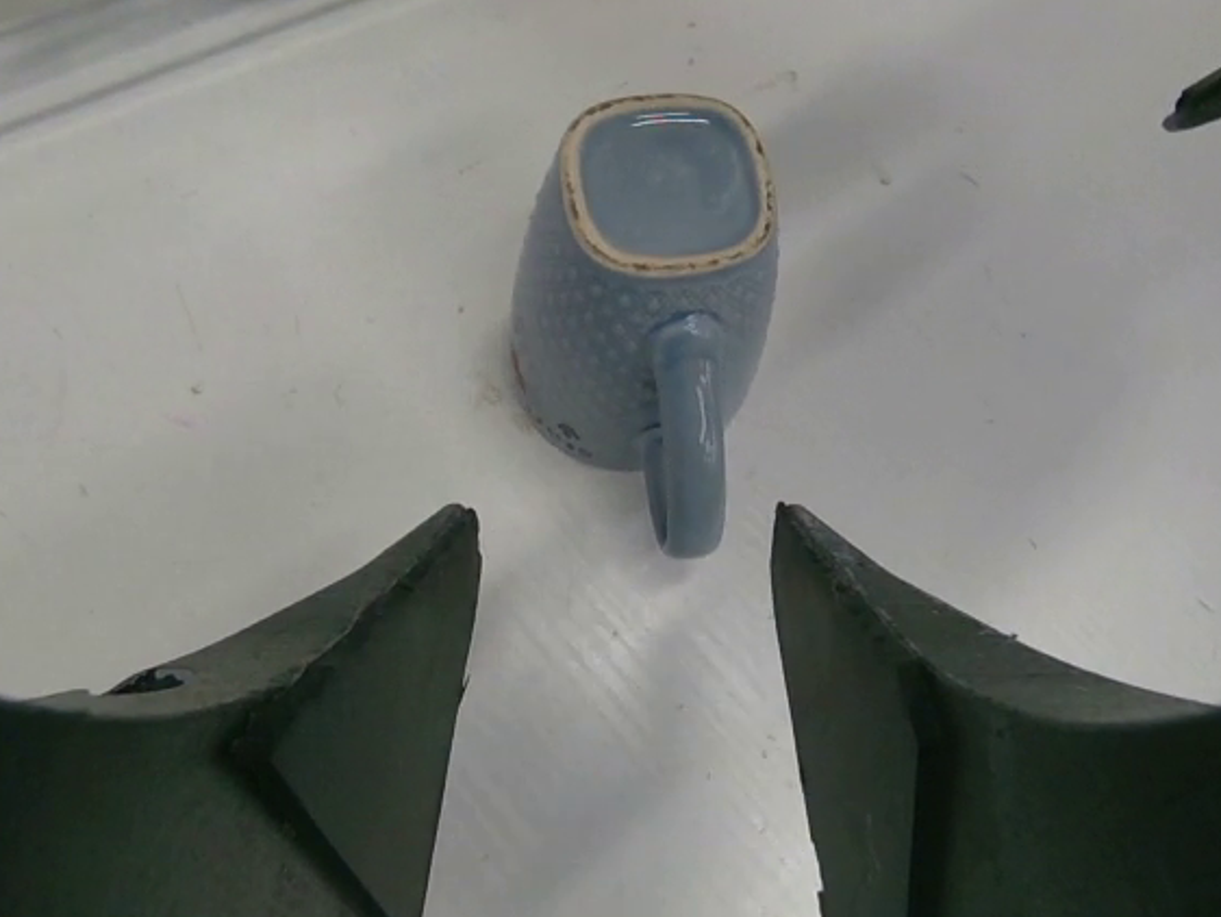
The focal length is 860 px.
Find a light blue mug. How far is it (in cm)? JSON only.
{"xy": [650, 253], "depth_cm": 16.6}
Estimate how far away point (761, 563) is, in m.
0.231
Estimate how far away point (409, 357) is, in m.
0.244
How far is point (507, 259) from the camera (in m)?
0.257
